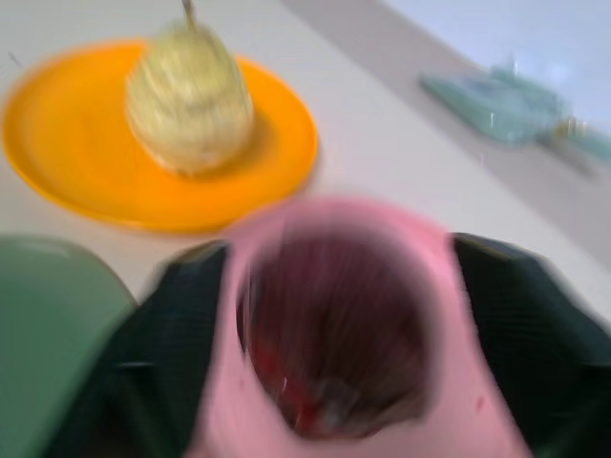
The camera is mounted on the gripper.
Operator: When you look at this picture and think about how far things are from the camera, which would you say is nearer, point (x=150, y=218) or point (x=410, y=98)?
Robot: point (x=150, y=218)
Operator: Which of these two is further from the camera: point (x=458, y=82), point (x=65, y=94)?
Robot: point (x=458, y=82)
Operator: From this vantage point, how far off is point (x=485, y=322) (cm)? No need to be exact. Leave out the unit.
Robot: 8
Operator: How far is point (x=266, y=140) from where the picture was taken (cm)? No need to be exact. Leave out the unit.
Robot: 29
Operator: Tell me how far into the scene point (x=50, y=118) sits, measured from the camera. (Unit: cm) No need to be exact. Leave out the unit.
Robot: 25
